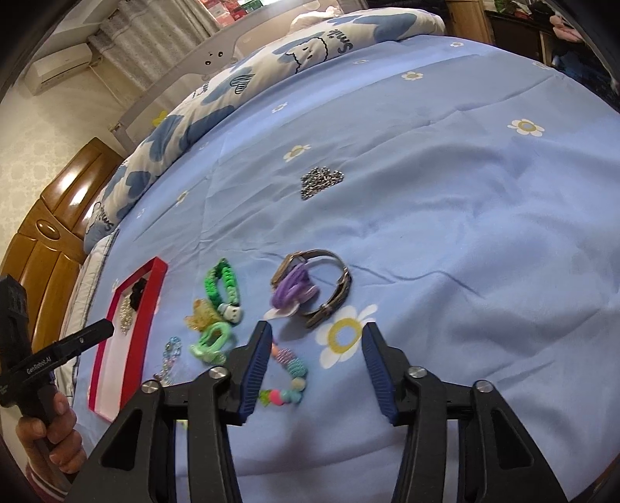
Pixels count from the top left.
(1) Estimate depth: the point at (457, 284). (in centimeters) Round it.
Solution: About 13 centimeters
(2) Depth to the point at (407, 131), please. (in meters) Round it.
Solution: About 0.25 meters
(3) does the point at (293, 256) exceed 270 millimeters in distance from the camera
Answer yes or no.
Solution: No
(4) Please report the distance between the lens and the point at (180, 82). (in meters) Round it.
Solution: About 1.04 meters
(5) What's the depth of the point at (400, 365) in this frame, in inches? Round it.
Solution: About 3 inches
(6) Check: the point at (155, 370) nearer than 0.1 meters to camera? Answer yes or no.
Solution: No
